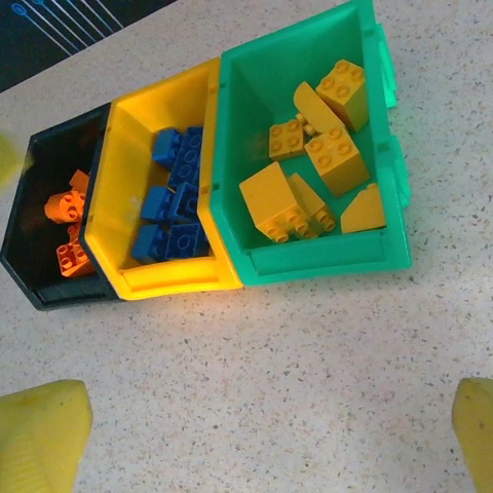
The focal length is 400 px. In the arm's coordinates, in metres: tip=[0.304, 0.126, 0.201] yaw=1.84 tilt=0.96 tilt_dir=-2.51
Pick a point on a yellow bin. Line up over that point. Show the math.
Yellow bin: at (165, 280)
Spot straight below the gripper: (409, 415)
Gap right in the picture ≈ -0.168 m
Gap up in the picture ≈ 0.102 m
Picture right, in the arm's axes = (cos(yaw), sin(yaw)) = (cos(1.84), sin(1.84)) = (-0.266, 0.964)
Picture up, in the arm's axes = (-sin(yaw), cos(yaw)) = (-0.964, -0.266)
Move = gap right * picture right + gap up * picture up = -0.168 * (-0.266, 0.964) + 0.102 * (-0.964, -0.266) = (-0.054, -0.189) m
New position = tip + move = (0.304, 0.126) + (-0.054, -0.189) = (0.250, -0.063) m
Distance to move = sqrt((-0.054)^2 + (-0.189)^2) = 0.197 m
Lined up already (within 0.02 m)? 0.197 >= 0.02, so no
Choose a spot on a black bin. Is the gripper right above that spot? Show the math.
Black bin: at (22, 269)
Spot straight below the gripper: (409, 415)
Gap right in the picture ≈ -0.330 m
Gap up in the picture ≈ 0.134 m
Picture right, in the arm's axes = (cos(yaw), sin(yaw)) = (cos(1.84), sin(1.84)) = (-0.266, 0.964)
Picture up, in the arm's axes = (-sin(yaw), cos(yaw)) = (-0.964, -0.266)
Move = gap right * picture right + gap up * picture up = -0.330 * (-0.266, 0.964) + 0.134 * (-0.964, -0.266) = (-0.041, -0.354) m
New position = tip + move = (0.304, 0.126) + (-0.041, -0.354) = (0.263, -0.228) m
Distance to move = sqrt((-0.041)^2 + (-0.354)^2) = 0.356 m
Lined up (within 0.02 m)? 0.356 >= 0.02, so no
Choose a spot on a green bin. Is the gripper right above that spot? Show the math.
Green bin: at (329, 261)
Spot straight below the gripper: (409, 415)
Gap right in the picture ≈ -0.032 m
Gap up in the picture ≈ 0.094 m
Picture right, in the arm's axes = (cos(yaw), sin(yaw)) = (cos(1.84), sin(1.84)) = (-0.266, 0.964)
Picture up, in the arm's axes = (-sin(yaw), cos(yaw)) = (-0.964, -0.266)
Move = gap right * picture right + gap up * picture up = -0.032 * (-0.266, 0.964) + 0.094 * (-0.964, -0.266) = (-0.082, -0.056) m
New position = tip + move = (0.304, 0.126) + (-0.082, -0.056) = (0.222, 0.070) m
Distance to move = sqrt((-0.082)^2 + (-0.056)^2) = 0.099 m
Lined up (within 0.02 m)? 0.099 >= 0.02, so no
